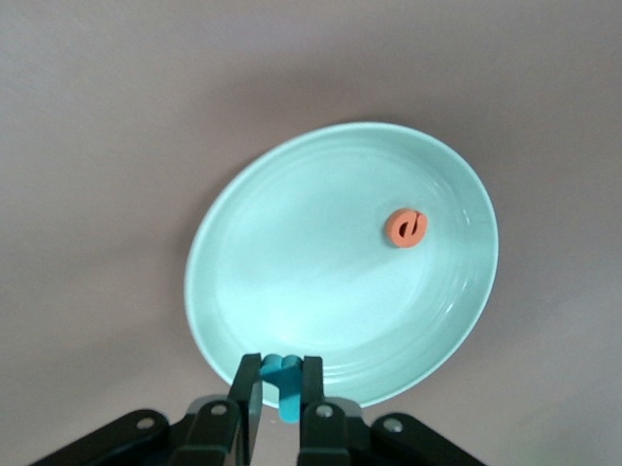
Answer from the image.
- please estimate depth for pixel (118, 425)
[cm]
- 11.0 cm
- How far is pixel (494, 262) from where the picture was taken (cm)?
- 26.6 cm
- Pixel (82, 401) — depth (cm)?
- 27.1 cm
